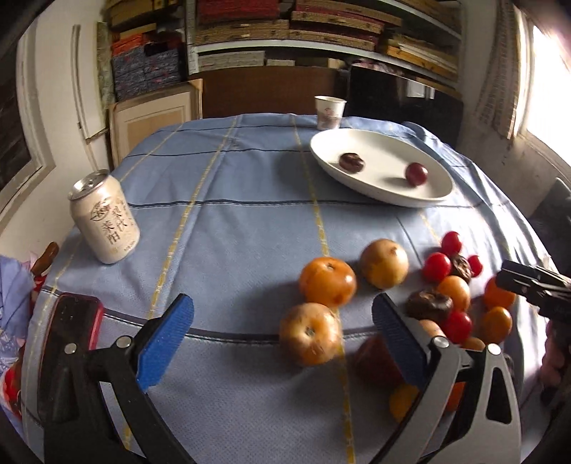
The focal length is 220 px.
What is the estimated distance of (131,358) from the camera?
2.22 inches

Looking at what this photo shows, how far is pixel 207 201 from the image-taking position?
0.885ft

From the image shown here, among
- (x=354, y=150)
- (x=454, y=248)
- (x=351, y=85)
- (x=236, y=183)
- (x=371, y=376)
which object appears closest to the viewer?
(x=371, y=376)

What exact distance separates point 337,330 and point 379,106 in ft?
4.558

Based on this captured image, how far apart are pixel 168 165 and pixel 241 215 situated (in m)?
0.211

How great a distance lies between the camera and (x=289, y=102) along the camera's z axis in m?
1.136

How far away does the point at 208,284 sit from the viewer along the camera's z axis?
0.186m

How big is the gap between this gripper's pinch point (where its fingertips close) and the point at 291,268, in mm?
71

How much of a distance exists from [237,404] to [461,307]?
0.201 meters

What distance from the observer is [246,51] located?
944 millimetres

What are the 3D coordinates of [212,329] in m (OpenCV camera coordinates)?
(-0.055, 0.074, 0.156)

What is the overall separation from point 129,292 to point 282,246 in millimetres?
163

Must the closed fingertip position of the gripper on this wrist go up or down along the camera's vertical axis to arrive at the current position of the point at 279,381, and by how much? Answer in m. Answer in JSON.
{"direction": "down", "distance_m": 0.067}

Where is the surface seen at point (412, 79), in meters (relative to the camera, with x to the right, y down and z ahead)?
(0.886, -1.067, 1.012)

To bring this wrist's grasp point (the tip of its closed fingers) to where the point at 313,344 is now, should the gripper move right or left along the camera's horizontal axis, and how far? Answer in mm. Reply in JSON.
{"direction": "right", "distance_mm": 20}

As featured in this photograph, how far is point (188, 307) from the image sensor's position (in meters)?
0.103

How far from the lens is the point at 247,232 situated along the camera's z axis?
0.765ft

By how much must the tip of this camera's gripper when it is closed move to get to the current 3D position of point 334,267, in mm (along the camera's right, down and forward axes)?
(40, -10, 33)

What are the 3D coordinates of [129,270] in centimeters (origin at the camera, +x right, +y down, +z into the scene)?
(-16.0, 3.6, 18.9)

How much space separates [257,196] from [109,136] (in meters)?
1.479

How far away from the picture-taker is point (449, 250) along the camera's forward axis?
0.199 metres

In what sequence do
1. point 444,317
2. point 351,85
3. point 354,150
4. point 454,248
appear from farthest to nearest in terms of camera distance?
1. point 351,85
2. point 354,150
3. point 454,248
4. point 444,317

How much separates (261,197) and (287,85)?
45.23 inches

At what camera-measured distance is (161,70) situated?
37.02 inches

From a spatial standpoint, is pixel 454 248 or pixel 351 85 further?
pixel 351 85

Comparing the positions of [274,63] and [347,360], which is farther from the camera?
[274,63]
